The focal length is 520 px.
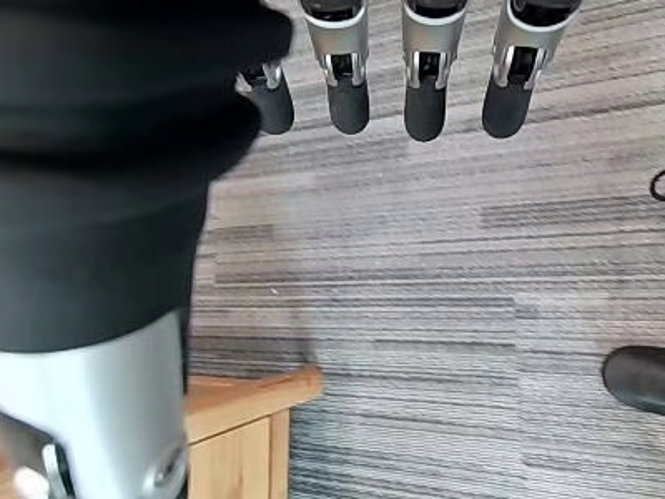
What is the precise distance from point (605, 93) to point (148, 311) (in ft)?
2.02

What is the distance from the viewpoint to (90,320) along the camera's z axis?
70 millimetres

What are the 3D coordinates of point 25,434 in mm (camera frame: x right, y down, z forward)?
(-40, 25, 74)

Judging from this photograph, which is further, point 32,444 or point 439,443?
point 439,443

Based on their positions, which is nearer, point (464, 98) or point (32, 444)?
point (32, 444)

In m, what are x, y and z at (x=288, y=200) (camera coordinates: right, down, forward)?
(-0.061, -0.069, 0.746)

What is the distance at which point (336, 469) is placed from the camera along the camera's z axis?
0.68 meters

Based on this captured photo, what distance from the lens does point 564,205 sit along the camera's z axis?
1.882ft

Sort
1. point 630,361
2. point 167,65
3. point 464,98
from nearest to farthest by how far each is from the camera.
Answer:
point 167,65 → point 630,361 → point 464,98

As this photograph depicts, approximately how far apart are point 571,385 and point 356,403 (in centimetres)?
26.5

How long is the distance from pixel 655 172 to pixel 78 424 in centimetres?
60.8

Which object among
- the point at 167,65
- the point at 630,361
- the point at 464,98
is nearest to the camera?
the point at 167,65

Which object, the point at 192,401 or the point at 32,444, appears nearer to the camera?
the point at 32,444

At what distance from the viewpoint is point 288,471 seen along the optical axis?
718 millimetres

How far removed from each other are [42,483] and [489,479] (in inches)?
24.18

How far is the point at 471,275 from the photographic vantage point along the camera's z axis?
61.8cm

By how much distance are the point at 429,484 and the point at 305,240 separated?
0.35 m

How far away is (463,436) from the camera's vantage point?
0.61 metres

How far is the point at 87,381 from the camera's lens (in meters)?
0.07

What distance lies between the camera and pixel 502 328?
1.960 ft

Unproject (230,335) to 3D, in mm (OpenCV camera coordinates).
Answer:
(-147, 125, 780)

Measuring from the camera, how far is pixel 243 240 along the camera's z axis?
2.559ft

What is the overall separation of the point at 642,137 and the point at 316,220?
16.10 inches
